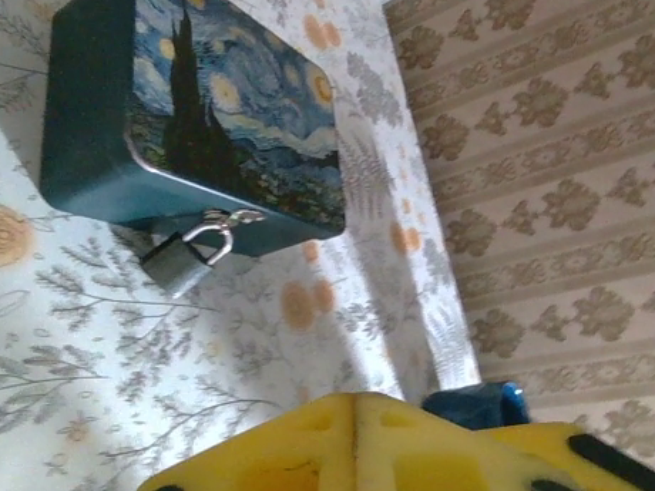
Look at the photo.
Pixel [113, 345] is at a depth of 29.5 cm.
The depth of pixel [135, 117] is 24.6 cm.
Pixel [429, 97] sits 79.6 cm from the camera.
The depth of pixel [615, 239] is 66.8 cm.
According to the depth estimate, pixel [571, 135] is 69.2 cm from the camera.
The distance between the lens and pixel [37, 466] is 25.1 cm.
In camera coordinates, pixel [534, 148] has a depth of 71.7 cm.
